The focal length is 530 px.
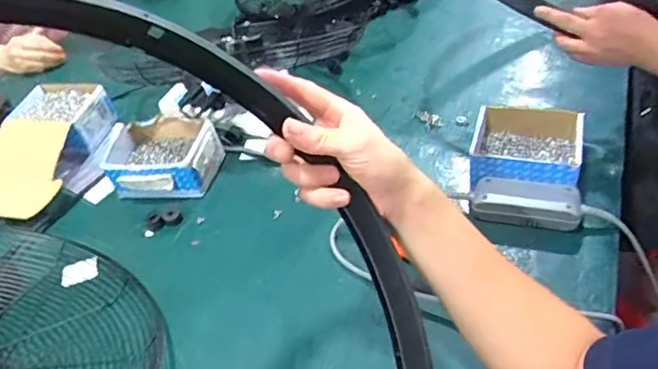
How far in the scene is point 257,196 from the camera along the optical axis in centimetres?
77.3

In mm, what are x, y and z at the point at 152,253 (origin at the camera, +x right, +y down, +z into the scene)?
(-235, 93, 719)

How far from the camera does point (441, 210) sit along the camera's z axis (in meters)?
0.434

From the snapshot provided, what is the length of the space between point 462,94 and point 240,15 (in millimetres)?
541

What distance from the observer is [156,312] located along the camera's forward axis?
65.0cm

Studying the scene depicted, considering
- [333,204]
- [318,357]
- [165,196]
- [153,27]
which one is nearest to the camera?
[153,27]

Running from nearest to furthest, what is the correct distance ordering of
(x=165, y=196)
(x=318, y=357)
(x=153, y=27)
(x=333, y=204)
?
(x=153, y=27), (x=333, y=204), (x=318, y=357), (x=165, y=196)

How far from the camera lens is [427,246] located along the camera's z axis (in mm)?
438

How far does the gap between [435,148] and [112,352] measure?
0.500 metres

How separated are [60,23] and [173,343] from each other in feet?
1.343

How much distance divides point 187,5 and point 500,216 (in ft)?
3.593

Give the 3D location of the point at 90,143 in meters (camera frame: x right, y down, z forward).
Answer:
(-0.400, -0.068, 0.898)

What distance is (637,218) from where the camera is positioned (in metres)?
0.835

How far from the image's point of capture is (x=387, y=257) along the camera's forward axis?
43.8 centimetres

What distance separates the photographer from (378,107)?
88.4cm

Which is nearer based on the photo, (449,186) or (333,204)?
(333,204)

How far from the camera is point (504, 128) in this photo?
72.1 cm

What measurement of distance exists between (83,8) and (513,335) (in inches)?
15.40

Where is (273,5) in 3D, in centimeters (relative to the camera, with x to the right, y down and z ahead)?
(-12.9, -41.4, 122.6)

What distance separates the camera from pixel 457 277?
43.9cm

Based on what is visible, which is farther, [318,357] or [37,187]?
[37,187]

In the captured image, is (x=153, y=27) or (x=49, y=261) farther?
(x=49, y=261)

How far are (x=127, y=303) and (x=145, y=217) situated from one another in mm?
147
